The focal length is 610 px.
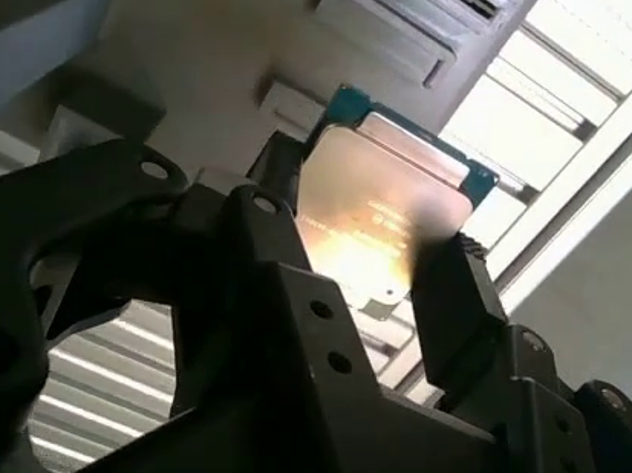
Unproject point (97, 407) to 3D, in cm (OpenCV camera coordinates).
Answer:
(-13.3, 10.4, 37.5)

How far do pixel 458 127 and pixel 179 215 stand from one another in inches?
7.58

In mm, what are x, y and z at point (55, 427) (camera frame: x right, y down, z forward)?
(-162, 119, 385)

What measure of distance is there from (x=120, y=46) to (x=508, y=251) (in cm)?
20.7

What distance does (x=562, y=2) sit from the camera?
244 millimetres

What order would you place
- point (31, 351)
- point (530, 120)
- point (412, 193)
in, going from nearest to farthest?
1. point (31, 351)
2. point (412, 193)
3. point (530, 120)

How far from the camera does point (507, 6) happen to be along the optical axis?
220mm

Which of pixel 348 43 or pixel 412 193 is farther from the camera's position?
pixel 348 43

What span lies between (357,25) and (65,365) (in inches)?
10.06

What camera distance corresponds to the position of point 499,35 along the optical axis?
24.3 cm

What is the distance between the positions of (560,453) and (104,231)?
7.6cm

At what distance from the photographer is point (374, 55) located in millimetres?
247

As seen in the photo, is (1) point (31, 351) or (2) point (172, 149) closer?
(1) point (31, 351)

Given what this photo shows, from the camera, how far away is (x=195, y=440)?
2.78 inches

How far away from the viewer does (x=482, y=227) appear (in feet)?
0.99

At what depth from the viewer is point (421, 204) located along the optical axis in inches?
5.42

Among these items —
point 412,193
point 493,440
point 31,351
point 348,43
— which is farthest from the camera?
point 348,43

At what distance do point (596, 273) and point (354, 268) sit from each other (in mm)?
1329

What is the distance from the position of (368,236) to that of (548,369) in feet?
0.16

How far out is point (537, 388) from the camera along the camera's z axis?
3.75 inches

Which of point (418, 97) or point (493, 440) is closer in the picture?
point (493, 440)

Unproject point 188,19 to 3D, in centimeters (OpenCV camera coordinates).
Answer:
(-5.1, -8.8, 24.7)

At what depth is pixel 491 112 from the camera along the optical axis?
269 millimetres
